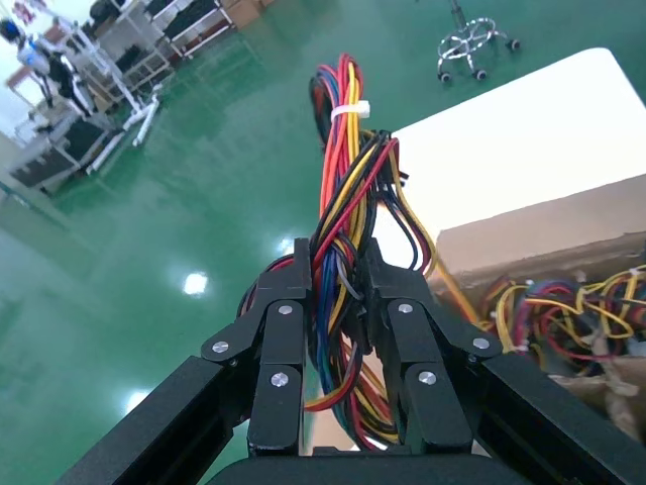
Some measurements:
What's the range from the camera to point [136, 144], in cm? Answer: 490.4 centimeters
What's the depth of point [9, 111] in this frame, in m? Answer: 6.007 meters
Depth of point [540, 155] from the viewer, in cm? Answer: 91.2 centimeters
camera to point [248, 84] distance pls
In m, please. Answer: 4.220 meters
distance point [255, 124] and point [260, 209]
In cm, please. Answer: 109.2 centimeters
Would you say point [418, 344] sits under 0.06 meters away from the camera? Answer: no
